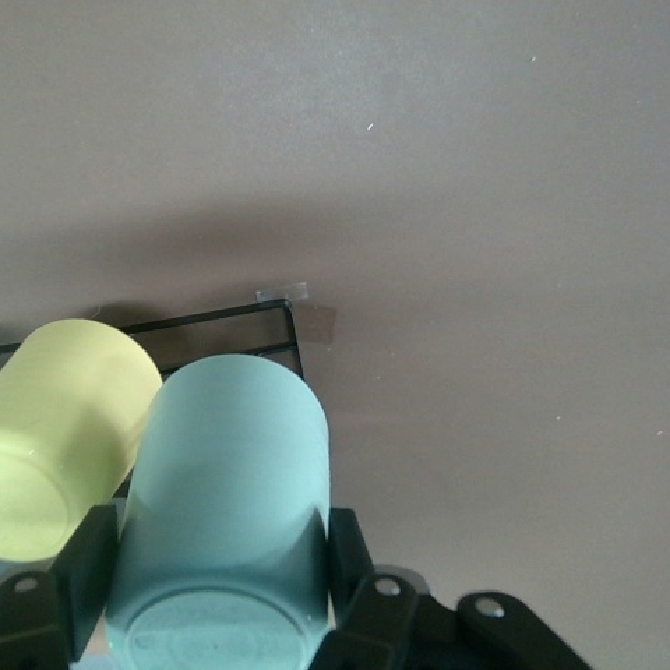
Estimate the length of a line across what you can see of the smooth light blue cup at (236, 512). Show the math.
True span ≈ 5.3 cm
Opposite edges: (126, 511), (327, 514)
Apparent span = √((327 - 126)² + (514 - 511)²) = 201 px
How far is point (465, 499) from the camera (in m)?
0.37
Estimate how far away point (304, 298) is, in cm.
32.5
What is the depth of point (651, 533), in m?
0.38
